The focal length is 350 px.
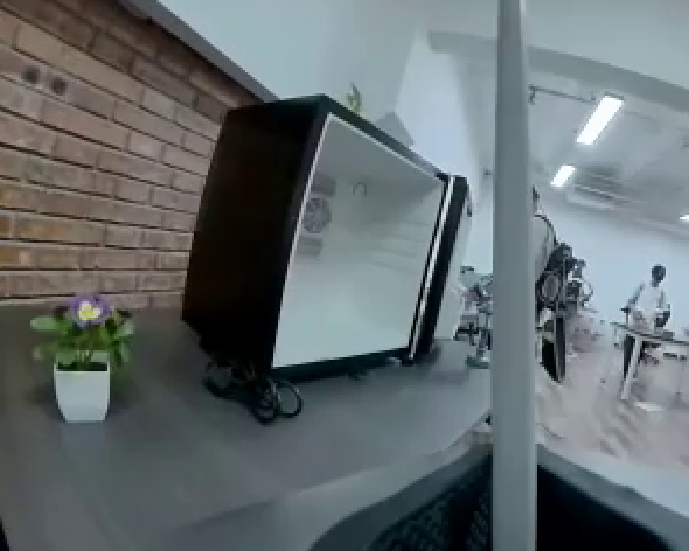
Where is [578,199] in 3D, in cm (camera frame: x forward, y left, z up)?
(379.0, -292.7, 103.7)

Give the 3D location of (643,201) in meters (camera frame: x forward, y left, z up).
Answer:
(3.305, -3.686, 1.006)

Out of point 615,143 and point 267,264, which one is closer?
point 267,264

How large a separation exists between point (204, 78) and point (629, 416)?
3.417 m

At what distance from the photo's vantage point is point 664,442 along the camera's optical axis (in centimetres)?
165.9

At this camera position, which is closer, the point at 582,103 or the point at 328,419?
the point at 328,419

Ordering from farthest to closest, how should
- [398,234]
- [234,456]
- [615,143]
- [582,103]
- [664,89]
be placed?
1. [615,143]
2. [582,103]
3. [664,89]
4. [398,234]
5. [234,456]

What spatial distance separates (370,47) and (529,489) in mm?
1669

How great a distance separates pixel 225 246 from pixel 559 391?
3168 millimetres

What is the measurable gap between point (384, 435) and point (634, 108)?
3863mm

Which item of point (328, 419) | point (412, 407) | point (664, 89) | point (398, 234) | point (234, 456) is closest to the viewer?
point (234, 456)

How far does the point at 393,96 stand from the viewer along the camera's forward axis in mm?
1435

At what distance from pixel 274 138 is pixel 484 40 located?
1415 mm

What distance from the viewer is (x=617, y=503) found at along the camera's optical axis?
0.051m

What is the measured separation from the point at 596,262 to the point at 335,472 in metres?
4.546

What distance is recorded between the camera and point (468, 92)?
3.159 meters

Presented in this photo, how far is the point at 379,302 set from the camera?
2.976 ft

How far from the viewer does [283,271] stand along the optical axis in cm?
57.1

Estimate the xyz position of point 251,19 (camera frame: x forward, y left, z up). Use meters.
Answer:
(0.894, 0.303, 0.671)

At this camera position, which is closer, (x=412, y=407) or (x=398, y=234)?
(x=412, y=407)

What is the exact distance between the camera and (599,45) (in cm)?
115.3

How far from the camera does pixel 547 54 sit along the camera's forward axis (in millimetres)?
1303

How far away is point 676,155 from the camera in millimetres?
2674
